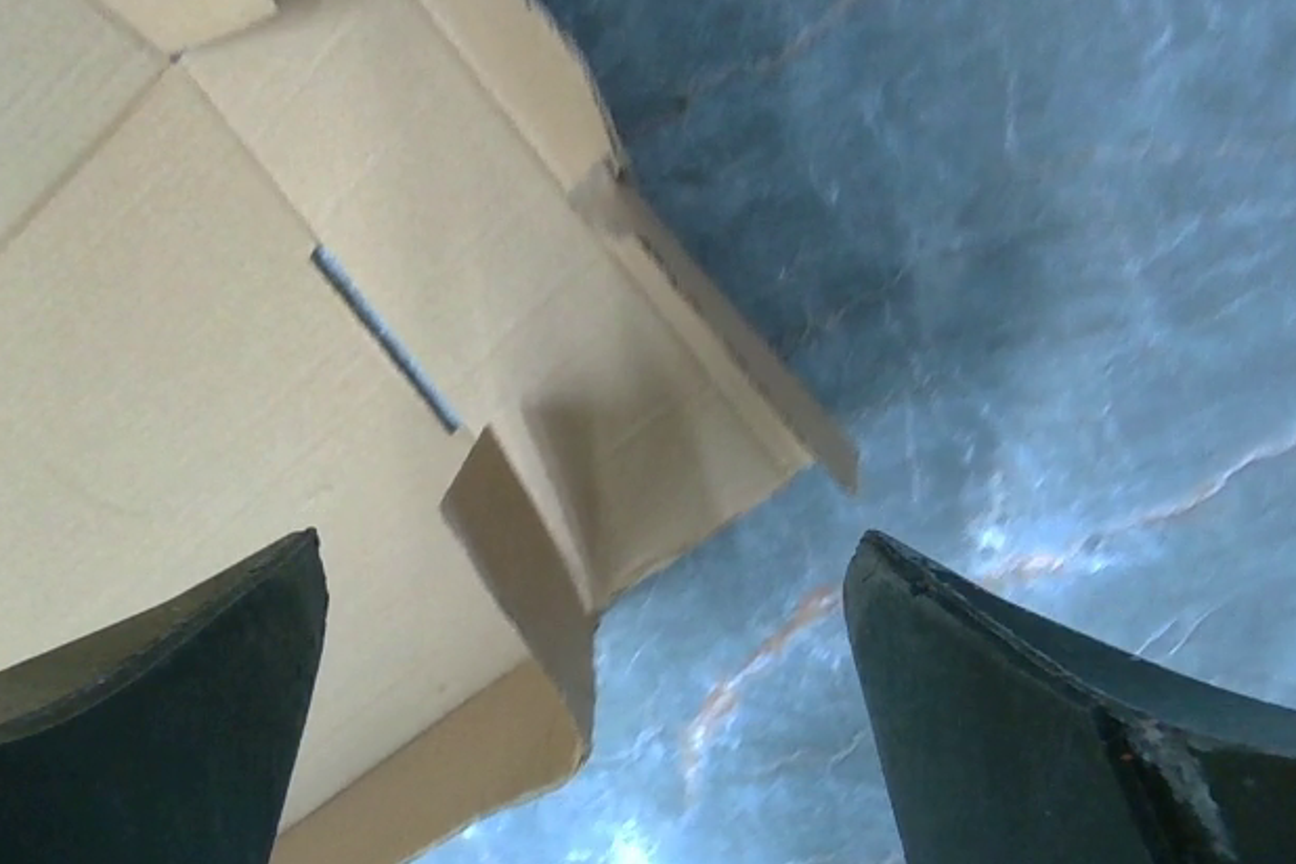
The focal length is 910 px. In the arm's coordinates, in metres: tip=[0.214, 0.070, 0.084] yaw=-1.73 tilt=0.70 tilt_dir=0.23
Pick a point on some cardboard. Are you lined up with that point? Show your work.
Cardboard: at (63, 141)
Going straight down, the gripper lands at: (682, 441)
Offset right in the image: about -0.175 m
Offset up in the image: about 0.074 m
Image right, in the arm's axes = (cos(yaw), sin(yaw)) = (cos(-1.73), sin(-1.73)) = (-0.159, -0.987)
Image up, in the arm's axes = (-sin(yaw), cos(yaw)) = (0.987, -0.159)
Move = offset right * image right + offset up * image up = -0.175 * (-0.159, -0.987) + 0.074 * (0.987, -0.159) = (0.101, 0.161) m
New position = tip + move = (0.214, 0.070) + (0.101, 0.161) = (0.315, 0.231) m
Length of the move = sqrt(0.101^2 + 0.161^2) = 0.190 m
Lined up (within 0.02 m)? 0.190 >= 0.02, so no
